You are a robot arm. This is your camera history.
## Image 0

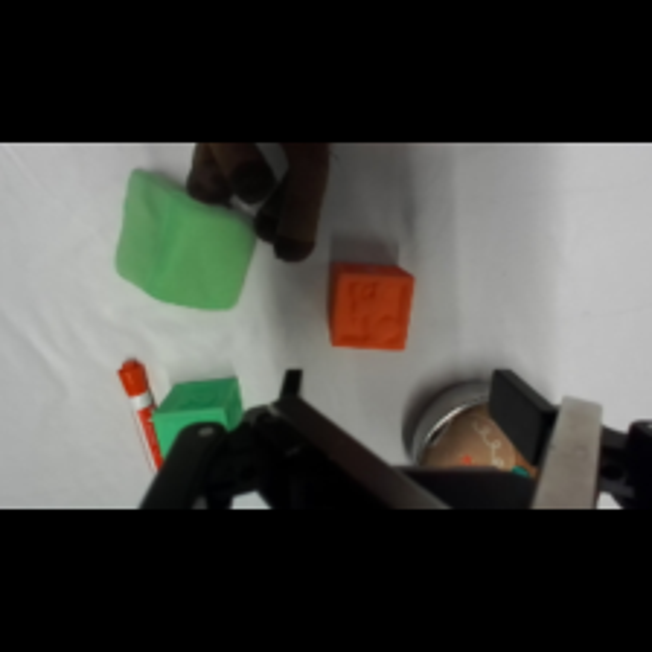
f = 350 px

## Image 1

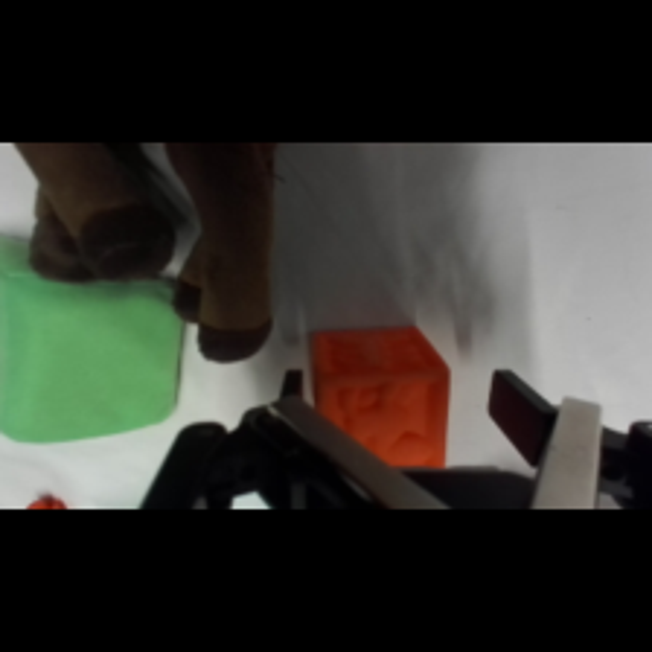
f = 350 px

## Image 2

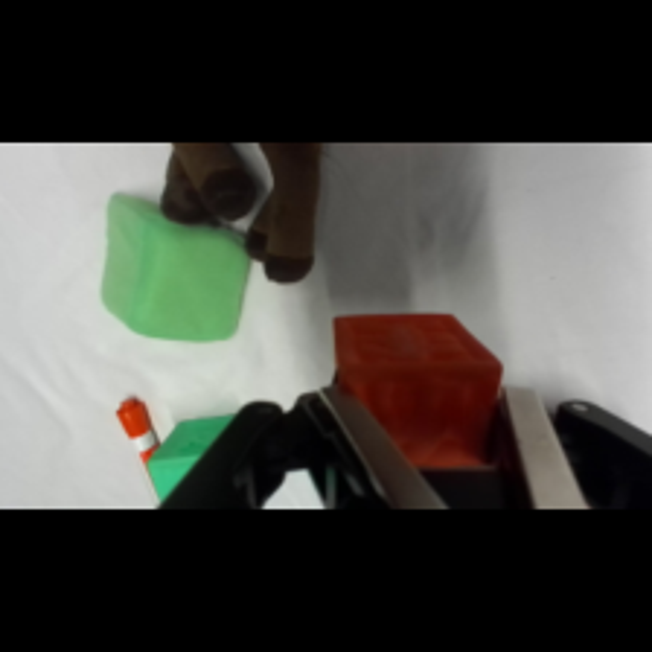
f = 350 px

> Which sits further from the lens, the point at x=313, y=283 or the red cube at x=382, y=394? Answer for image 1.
point at x=313, y=283
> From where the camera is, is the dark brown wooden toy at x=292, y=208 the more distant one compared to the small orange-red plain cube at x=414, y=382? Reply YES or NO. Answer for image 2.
YES
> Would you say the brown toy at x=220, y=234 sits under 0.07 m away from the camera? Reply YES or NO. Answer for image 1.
NO
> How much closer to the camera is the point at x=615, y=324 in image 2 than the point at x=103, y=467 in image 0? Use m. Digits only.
0.092
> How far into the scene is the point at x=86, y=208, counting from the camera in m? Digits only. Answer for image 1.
0.109
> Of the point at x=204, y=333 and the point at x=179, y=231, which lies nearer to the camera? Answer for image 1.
point at x=204, y=333
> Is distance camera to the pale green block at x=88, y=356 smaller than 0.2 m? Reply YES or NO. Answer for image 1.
YES
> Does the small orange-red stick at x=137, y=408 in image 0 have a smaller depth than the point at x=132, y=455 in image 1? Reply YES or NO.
NO
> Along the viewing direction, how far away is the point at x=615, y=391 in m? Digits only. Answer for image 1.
0.194
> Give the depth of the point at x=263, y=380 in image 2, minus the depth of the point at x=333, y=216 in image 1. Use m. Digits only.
0.106
